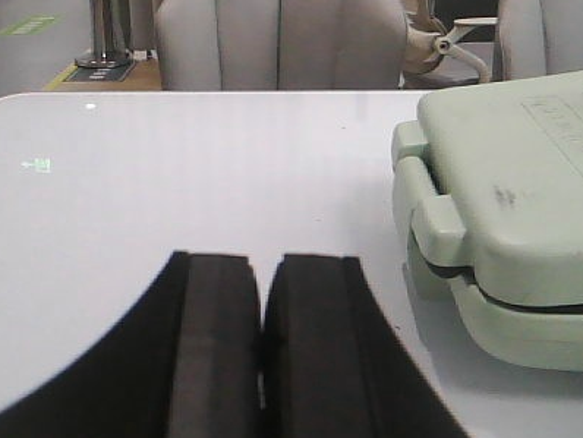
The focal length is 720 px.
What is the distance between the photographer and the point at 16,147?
721 mm

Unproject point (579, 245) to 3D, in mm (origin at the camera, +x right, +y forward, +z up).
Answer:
(138, 355, -12)

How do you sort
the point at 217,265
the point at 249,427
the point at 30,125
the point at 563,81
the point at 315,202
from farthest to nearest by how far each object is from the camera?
the point at 30,125 > the point at 315,202 > the point at 563,81 > the point at 217,265 > the point at 249,427

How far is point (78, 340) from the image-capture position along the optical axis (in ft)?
1.437

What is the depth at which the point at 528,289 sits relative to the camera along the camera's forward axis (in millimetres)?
360

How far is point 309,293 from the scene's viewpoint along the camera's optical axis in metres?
0.103

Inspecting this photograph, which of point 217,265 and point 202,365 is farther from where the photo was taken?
point 217,265

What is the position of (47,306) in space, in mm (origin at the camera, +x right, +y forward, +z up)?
(-158, 469, -56)

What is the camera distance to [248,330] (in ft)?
0.315

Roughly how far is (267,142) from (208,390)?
0.664 m

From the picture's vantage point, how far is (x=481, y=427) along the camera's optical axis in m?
0.380

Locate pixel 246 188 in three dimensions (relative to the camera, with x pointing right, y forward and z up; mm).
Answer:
(-40, 638, 27)

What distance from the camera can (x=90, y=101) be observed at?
85.6 centimetres

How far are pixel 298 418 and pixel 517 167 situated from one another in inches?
14.69

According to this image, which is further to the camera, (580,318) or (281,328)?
(580,318)

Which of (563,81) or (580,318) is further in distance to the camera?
(563,81)

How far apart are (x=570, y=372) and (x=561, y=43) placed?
1.052m

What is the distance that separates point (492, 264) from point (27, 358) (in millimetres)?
266

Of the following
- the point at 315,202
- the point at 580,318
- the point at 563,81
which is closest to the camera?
the point at 580,318

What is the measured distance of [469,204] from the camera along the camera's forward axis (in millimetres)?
402

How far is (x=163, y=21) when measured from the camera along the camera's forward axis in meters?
1.324

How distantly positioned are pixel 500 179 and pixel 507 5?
94.9 centimetres

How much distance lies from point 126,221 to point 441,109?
262mm
